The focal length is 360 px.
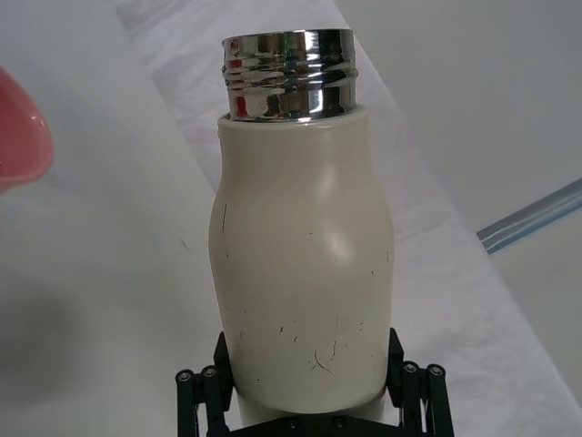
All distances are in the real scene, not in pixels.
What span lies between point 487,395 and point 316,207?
578 millimetres

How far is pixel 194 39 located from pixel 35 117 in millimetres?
519

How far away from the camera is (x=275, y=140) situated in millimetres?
103

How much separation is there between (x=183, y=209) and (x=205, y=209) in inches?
2.31

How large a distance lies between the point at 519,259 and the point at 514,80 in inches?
13.33

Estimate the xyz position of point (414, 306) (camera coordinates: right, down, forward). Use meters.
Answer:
(0.184, 0.126, 0.547)

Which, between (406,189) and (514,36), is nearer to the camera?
(406,189)

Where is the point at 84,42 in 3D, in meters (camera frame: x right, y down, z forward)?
(-0.246, -0.213, 0.415)

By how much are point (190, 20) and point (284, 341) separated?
62.6cm

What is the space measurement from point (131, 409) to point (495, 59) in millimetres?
729

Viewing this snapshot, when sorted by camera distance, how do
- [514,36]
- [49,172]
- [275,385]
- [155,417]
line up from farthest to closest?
[514,36]
[49,172]
[155,417]
[275,385]

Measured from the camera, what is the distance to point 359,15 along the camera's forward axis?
602 millimetres

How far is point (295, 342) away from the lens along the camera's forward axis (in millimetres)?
121

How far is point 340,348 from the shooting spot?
0.124 m

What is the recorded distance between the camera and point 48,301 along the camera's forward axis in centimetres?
20.3

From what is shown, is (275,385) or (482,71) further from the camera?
(482,71)

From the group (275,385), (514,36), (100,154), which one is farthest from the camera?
(514,36)

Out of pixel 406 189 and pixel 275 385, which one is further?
pixel 406 189

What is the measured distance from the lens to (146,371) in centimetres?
24.0

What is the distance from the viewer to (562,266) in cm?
69.1

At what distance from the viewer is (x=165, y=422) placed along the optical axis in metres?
0.230

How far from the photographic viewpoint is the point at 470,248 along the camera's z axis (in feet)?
1.737

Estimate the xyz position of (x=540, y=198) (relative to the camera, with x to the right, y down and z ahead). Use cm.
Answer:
(46.8, -5.0, 67.4)
